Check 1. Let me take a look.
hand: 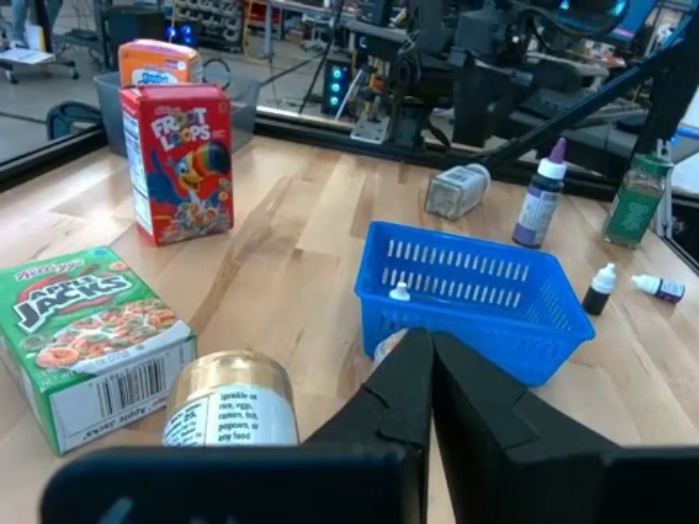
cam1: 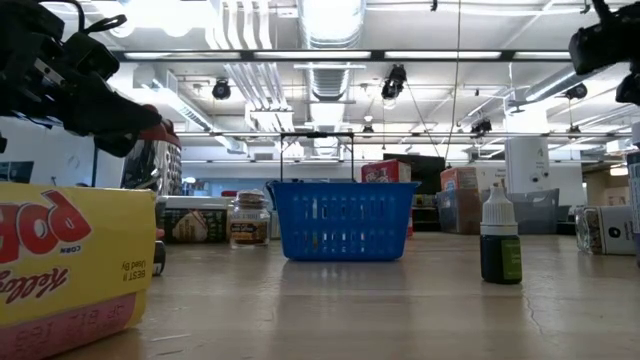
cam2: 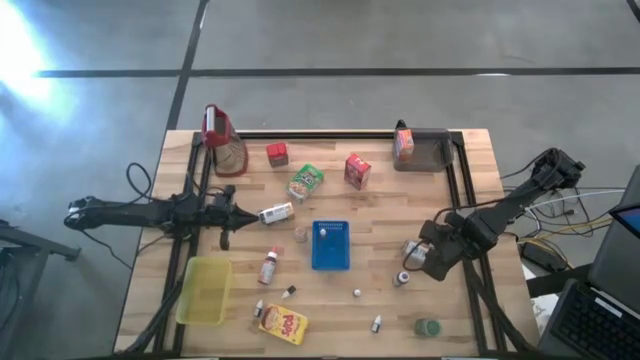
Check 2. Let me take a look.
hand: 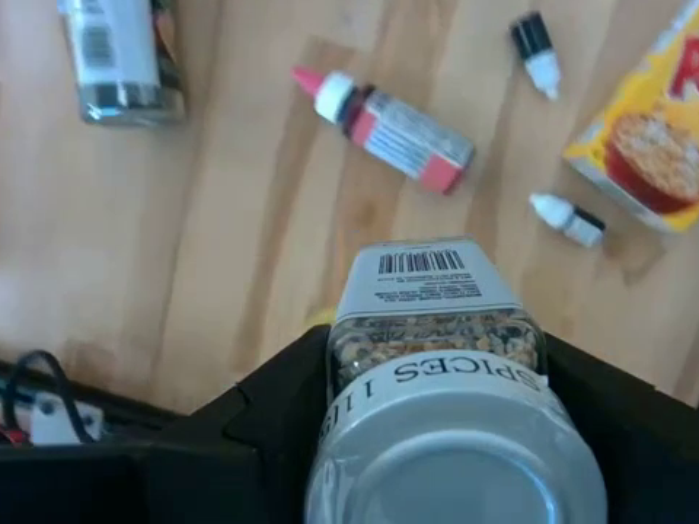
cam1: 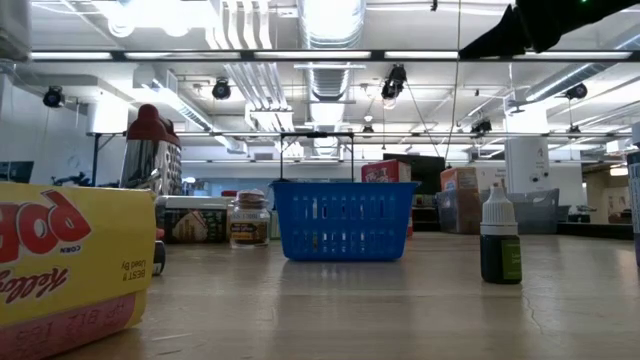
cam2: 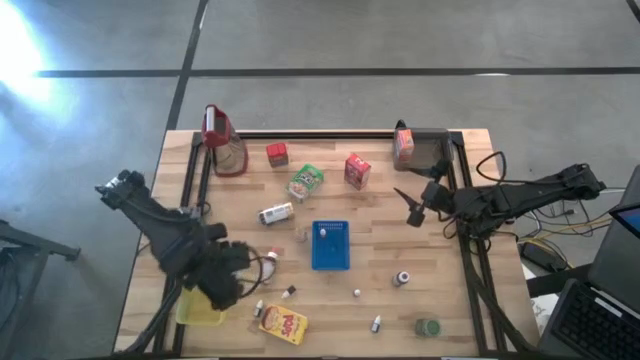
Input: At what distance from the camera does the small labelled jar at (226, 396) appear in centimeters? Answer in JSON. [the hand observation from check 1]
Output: {"answer_cm": 17.6}
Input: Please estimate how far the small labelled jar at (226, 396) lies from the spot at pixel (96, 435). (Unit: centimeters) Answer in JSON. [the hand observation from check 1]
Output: {"answer_cm": 13.8}
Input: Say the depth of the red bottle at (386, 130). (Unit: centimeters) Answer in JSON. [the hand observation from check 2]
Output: {"answer_cm": 26.9}
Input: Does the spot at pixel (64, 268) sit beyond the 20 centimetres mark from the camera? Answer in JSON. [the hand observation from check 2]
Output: {"answer": true}
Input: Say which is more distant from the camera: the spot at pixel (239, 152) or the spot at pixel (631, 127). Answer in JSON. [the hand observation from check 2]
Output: {"answer": "spot at pixel (239, 152)"}
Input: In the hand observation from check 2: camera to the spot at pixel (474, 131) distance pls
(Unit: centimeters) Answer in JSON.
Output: {"answer_cm": 29.6}
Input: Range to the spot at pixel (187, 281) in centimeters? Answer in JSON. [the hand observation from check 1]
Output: {"answer_cm": 41.6}
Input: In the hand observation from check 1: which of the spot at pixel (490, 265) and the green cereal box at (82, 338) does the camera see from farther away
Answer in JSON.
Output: {"answer": "spot at pixel (490, 265)"}
